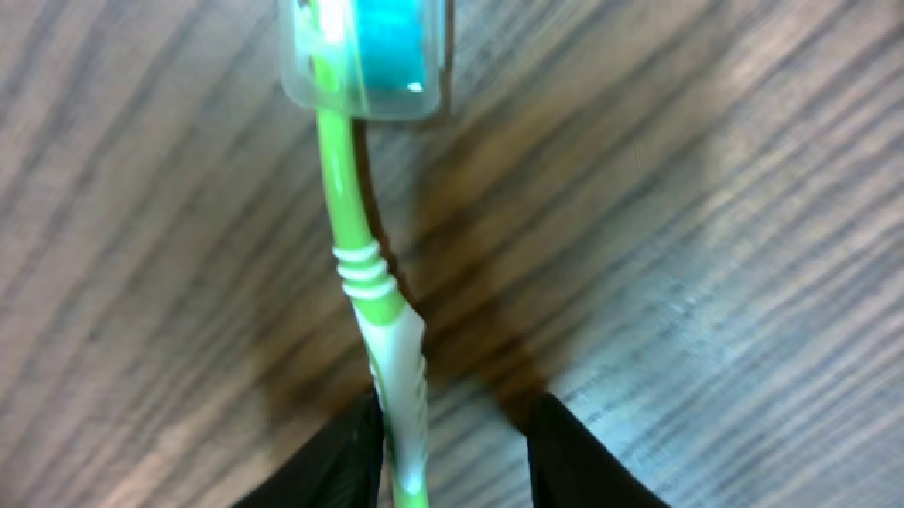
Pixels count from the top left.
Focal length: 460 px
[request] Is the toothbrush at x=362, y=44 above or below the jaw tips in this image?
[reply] above
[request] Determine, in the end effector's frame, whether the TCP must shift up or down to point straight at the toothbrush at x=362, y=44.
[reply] up
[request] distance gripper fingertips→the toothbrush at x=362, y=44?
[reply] 0.073 m
